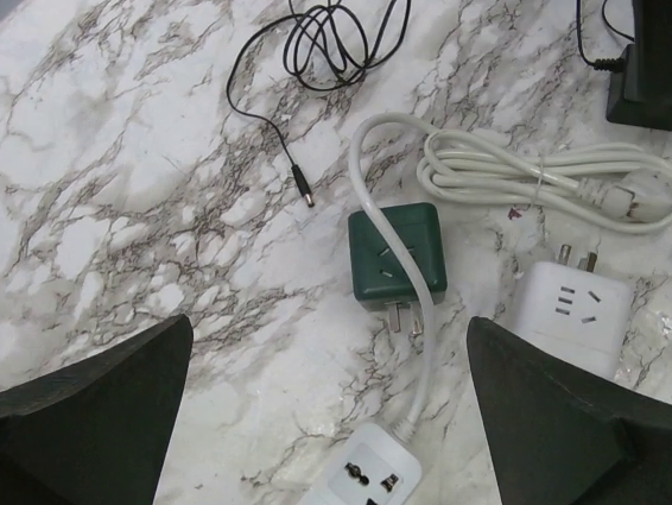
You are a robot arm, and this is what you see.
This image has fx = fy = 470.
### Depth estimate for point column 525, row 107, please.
0.352 m, roughly.

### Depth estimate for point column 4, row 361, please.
0.379 m, roughly.

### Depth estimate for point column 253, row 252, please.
0.363 m, roughly.

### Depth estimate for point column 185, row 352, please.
0.144 m, roughly.

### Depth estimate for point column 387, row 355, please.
0.323 m, roughly.

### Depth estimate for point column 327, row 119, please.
0.381 m, roughly.

